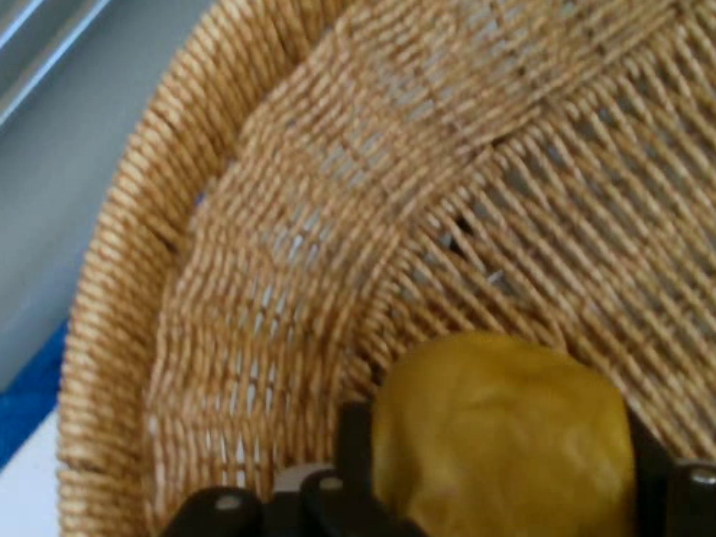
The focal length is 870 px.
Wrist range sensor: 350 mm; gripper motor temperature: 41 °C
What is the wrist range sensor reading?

The wrist range sensor reads 350 mm.

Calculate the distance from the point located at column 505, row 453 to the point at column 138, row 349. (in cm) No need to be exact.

8

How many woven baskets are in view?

There is one woven basket.

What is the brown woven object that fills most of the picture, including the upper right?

It is a wicker-style basket.

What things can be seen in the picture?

Woven basket, yellowish rounded object, black gripper parts.

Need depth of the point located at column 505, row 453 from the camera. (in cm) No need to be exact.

15

